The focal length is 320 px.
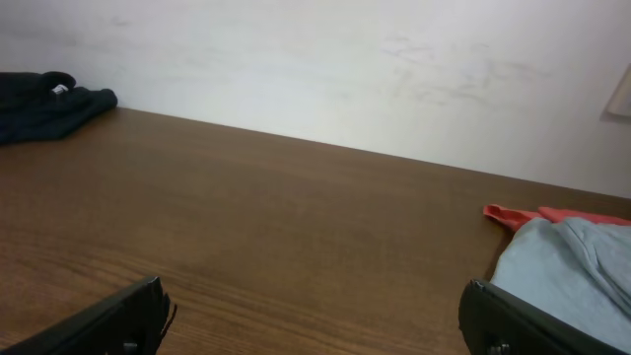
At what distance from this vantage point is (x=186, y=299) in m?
0.292

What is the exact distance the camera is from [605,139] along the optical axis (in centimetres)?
52.6

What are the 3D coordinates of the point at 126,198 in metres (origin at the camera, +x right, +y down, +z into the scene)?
(-0.242, 0.029, 0.415)

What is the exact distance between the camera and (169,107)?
679mm

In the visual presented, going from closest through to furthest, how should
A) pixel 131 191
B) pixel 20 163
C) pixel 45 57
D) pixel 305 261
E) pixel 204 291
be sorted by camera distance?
pixel 204 291
pixel 305 261
pixel 131 191
pixel 20 163
pixel 45 57

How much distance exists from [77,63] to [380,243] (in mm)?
729

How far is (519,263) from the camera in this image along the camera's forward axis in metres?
0.363

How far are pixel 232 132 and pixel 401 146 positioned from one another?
332mm

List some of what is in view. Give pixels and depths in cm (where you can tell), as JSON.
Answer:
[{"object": "coral-red T-shirt", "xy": [552, 214]}, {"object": "blue-grey T-shirt", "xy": [567, 271], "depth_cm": 34.1}]

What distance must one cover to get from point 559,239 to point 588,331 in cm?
10.5

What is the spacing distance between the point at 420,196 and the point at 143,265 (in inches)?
14.96

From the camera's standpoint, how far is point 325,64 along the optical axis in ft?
1.873

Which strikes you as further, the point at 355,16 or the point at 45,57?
the point at 45,57

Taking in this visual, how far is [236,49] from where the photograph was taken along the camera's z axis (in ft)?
1.940

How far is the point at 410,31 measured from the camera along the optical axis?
20.33 inches

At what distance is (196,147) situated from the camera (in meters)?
0.564

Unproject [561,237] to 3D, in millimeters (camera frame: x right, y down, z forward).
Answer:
(287, 70, 366)

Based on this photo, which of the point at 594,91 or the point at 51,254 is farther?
the point at 594,91
